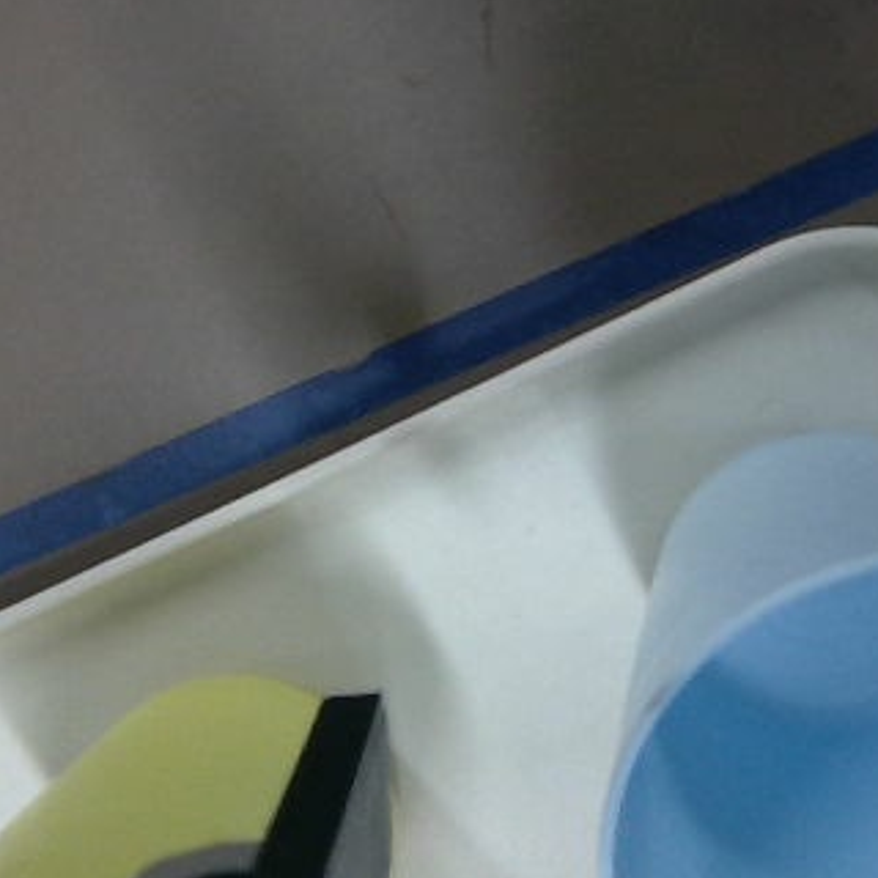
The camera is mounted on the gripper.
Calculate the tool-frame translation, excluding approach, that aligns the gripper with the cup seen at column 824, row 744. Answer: right 0.031 m; down 0.029 m
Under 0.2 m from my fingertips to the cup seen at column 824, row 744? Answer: yes
